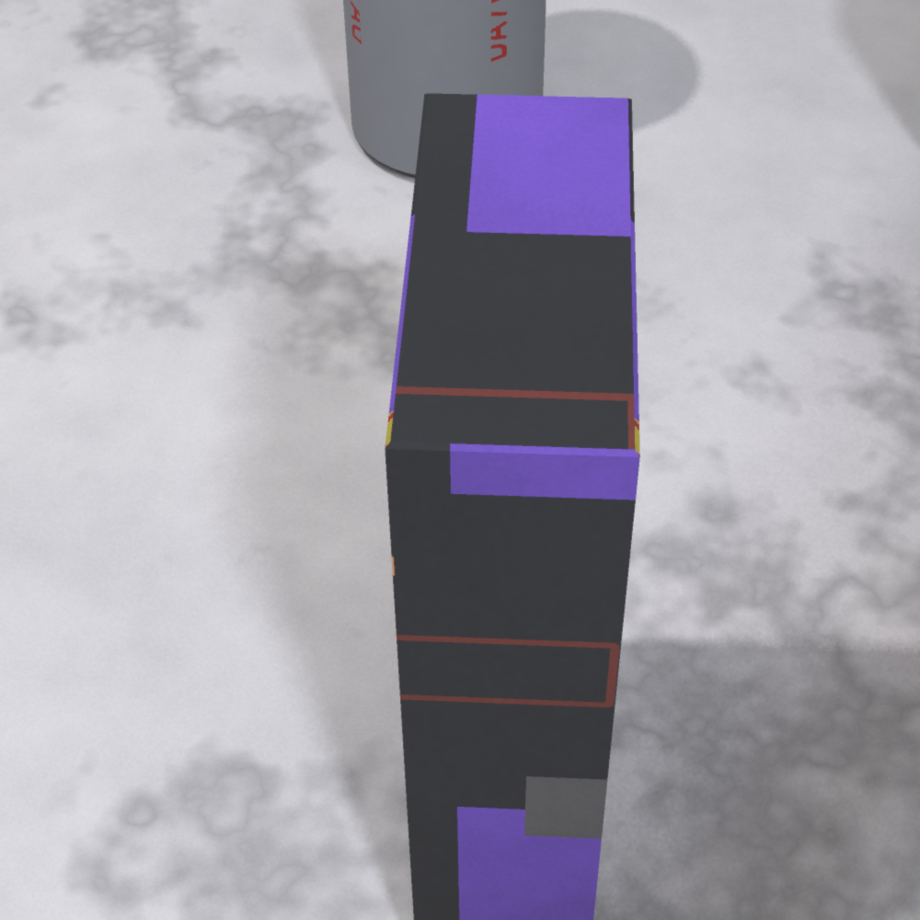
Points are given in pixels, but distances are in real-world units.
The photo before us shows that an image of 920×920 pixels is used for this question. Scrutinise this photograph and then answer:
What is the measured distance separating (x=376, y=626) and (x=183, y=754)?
0.061 meters

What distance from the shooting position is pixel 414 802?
341 millimetres

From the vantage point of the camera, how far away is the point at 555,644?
0.299 metres

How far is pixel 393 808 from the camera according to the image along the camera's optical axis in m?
0.422

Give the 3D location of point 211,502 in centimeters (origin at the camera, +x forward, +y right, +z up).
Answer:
(48.8, -7.0, -1.2)

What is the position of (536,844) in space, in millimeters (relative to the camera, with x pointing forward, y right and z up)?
(350, 16, -78)

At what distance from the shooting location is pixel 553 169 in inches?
12.14

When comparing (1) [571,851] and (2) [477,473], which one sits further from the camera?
(1) [571,851]

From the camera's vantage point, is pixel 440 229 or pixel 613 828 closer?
pixel 440 229

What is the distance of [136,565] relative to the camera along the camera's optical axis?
473 mm

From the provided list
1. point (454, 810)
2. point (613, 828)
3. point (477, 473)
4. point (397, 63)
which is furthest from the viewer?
point (397, 63)

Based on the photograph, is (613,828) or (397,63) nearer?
(613,828)

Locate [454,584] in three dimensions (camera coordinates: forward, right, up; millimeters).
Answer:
(288, -1, -21)

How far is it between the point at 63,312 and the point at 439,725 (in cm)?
27.0

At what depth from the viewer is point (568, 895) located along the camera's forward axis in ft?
1.198

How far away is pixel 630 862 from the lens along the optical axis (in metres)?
0.411

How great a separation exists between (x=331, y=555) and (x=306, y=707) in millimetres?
50

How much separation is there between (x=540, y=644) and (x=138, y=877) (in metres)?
0.157

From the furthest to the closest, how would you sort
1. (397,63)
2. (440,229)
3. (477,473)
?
(397,63) > (440,229) > (477,473)

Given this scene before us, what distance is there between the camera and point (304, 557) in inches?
18.69

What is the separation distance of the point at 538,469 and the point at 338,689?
0.634 feet

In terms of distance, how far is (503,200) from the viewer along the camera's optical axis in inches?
11.92

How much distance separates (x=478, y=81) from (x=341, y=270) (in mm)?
74
